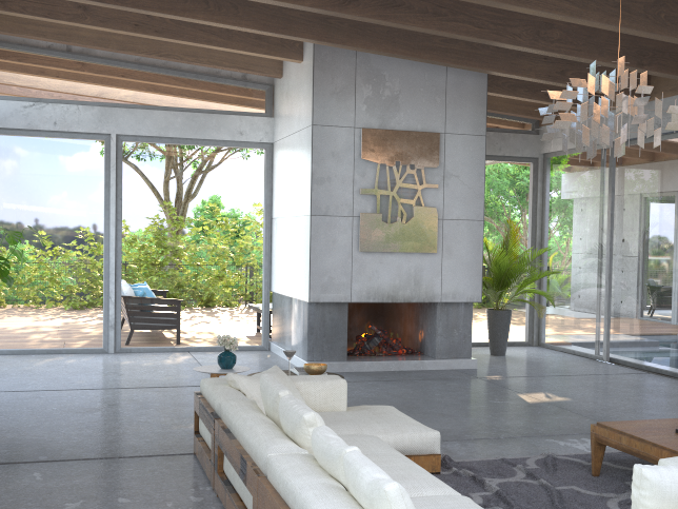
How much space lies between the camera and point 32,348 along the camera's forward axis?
11471 millimetres

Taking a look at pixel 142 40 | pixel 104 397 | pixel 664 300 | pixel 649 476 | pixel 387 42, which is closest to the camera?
pixel 649 476

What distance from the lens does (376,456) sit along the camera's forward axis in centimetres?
487

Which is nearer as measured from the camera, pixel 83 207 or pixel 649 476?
pixel 649 476

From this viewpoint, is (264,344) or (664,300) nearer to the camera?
(664,300)

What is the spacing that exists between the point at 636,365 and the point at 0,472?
7.63 meters

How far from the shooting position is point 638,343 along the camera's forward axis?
35.8 ft

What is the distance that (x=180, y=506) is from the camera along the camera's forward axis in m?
5.06

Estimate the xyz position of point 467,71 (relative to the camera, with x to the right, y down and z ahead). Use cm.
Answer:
(146, -208, 1058)

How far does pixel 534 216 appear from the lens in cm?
1316

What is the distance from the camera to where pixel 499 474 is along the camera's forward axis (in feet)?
18.8

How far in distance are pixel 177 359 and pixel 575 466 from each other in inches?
243

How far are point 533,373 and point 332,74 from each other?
157 inches

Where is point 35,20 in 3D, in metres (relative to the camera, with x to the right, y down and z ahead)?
(-3.42, -2.64, 10.87)

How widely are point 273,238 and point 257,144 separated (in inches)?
47.9

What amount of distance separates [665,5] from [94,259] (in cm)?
723

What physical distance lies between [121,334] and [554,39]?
6.32 meters

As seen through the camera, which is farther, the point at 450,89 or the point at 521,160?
the point at 521,160

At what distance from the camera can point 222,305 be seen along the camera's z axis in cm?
1206

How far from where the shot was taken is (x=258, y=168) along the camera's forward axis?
12148mm

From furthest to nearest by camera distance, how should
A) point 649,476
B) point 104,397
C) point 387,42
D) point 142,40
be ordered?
point 142,40
point 387,42
point 104,397
point 649,476

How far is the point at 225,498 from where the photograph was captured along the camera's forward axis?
493 centimetres

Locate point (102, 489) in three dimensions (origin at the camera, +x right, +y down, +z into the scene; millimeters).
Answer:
(-1346, 1342, 5385)
